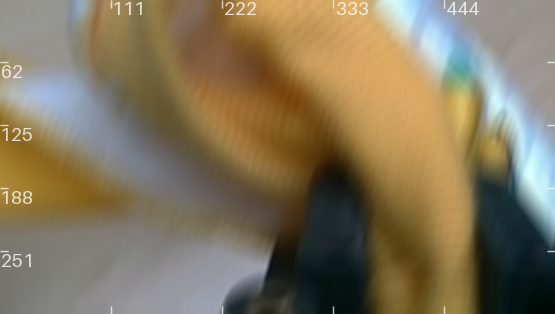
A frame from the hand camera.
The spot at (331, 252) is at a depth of 7.6 cm.
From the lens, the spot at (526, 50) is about 39.3 cm away.
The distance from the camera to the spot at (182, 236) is 28.8 cm.
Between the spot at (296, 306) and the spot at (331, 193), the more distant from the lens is the spot at (331, 193).
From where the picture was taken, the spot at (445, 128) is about 8.8 cm away.
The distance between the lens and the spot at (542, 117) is 35.0 cm.
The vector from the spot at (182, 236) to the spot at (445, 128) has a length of 21.7 cm.
